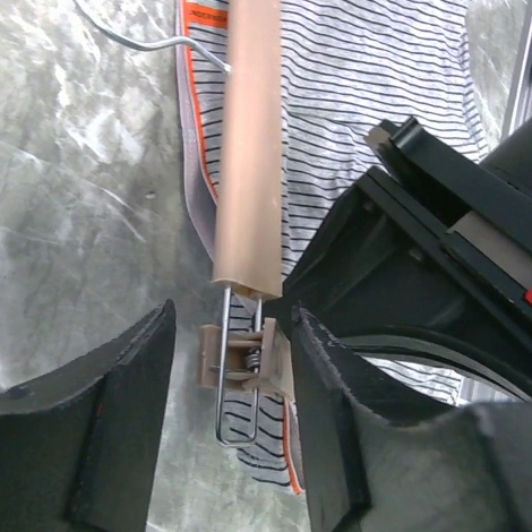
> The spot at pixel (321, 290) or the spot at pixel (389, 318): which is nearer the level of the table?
The spot at pixel (321, 290)
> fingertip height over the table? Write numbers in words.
Seventy-eight millimetres
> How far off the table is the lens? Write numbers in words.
Two hundred ten millimetres
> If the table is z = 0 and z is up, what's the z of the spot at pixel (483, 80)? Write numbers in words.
Zero millimetres
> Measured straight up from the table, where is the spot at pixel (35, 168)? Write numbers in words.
Zero millimetres
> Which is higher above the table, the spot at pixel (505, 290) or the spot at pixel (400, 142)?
The spot at pixel (505, 290)
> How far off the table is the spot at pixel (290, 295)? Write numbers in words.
Fifty-seven millimetres
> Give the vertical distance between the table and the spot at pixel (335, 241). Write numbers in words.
Seventy-two millimetres
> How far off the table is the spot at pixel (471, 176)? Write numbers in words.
One hundred thirty-four millimetres
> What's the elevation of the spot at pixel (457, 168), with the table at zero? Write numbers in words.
One hundred thirty millimetres
